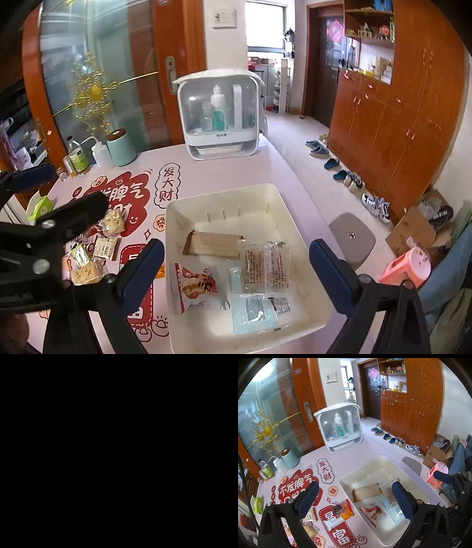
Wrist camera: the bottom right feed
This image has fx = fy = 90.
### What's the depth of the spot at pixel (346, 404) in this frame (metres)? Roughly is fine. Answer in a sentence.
The spot at pixel (346, 404) is at a depth of 0.46 metres.

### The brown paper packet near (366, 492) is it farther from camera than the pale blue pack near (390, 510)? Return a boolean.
True

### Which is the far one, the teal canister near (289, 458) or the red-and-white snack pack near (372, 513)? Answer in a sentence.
Between the teal canister near (289, 458) and the red-and-white snack pack near (372, 513), the object deeper in the scene is the teal canister.

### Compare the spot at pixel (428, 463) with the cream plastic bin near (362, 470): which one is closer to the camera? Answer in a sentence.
In the comparison between the spot at pixel (428, 463) and the cream plastic bin near (362, 470), the closer to the camera is the cream plastic bin near (362, 470).

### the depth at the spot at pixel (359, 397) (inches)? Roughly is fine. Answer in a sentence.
In camera coordinates, the spot at pixel (359, 397) has a depth of 103 inches.

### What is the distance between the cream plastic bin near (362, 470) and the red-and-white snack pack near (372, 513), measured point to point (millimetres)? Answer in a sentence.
From the cream plastic bin near (362, 470) to the red-and-white snack pack near (372, 513) it is 192 millimetres.

